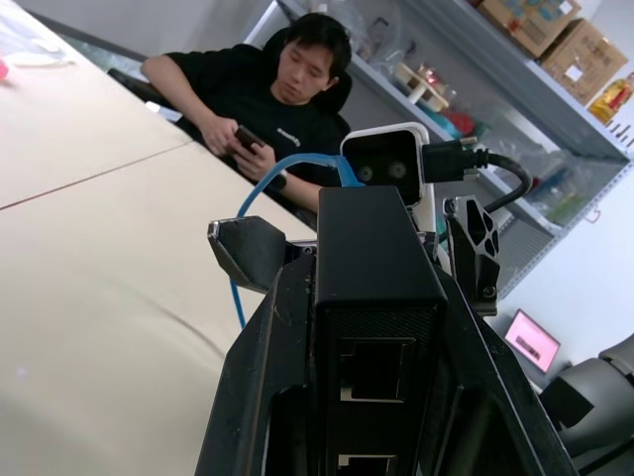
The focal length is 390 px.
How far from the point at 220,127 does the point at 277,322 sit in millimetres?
878

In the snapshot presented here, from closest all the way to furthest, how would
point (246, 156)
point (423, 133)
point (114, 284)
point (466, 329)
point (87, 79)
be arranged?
1. point (466, 329)
2. point (423, 133)
3. point (114, 284)
4. point (87, 79)
5. point (246, 156)

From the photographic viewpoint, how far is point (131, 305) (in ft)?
0.982

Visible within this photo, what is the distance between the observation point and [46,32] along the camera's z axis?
26.27 inches

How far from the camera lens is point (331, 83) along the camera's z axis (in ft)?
3.278

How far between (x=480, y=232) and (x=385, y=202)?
5.46 inches

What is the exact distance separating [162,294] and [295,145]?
2.368ft

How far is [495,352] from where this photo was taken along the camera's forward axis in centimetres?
6.5

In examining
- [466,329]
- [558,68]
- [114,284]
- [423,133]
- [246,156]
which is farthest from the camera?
[558,68]

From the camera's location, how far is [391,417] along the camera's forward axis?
0.069m

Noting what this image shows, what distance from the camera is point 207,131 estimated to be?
2.899ft

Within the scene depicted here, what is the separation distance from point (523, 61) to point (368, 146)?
145.0 cm

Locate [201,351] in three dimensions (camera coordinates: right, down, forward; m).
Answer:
(-0.091, 0.089, 0.309)

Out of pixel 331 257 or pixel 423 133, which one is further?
pixel 423 133

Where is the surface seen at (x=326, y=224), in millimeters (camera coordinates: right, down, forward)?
(2, -3, 81)

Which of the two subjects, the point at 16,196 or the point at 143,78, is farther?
the point at 143,78

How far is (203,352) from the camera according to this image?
1.017ft

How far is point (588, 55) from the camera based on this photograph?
1.306 meters

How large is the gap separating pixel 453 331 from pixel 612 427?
0.323 meters

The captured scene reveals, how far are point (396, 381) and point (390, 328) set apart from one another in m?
0.010

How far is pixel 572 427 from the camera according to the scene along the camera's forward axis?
293mm

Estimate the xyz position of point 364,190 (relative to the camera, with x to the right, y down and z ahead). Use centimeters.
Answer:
(1.1, -1.2, 9.5)
